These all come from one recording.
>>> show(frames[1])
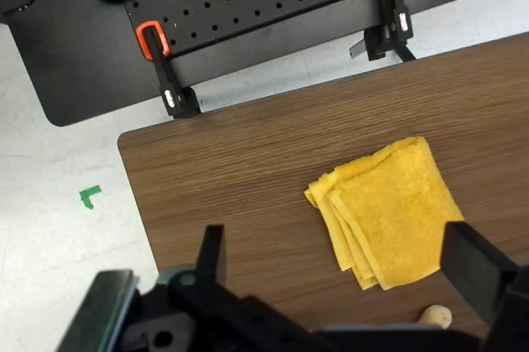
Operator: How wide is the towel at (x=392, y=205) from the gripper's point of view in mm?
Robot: Approx. 179 millimeters
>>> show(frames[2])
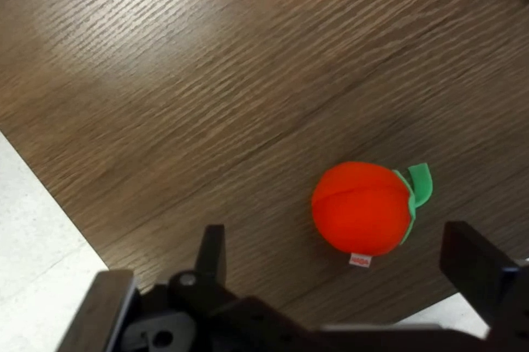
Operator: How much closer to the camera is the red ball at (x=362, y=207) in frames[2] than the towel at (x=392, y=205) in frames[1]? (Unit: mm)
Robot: 347 millimeters
